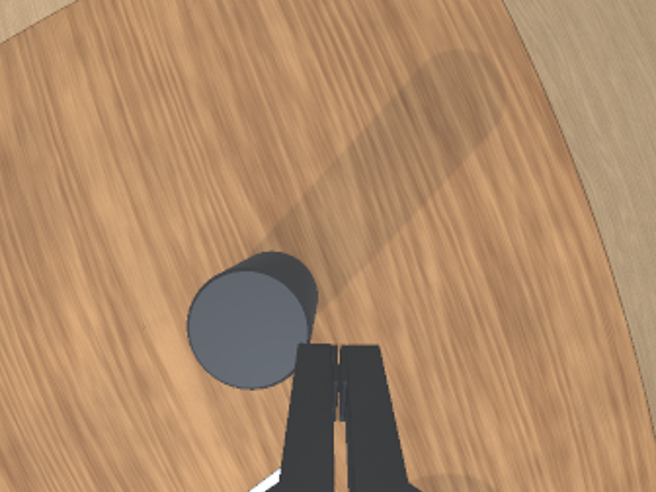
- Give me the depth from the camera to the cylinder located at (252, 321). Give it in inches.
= 7.0
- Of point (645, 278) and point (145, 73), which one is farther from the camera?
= point (645, 278)
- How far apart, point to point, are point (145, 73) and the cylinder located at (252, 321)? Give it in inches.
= 5.6
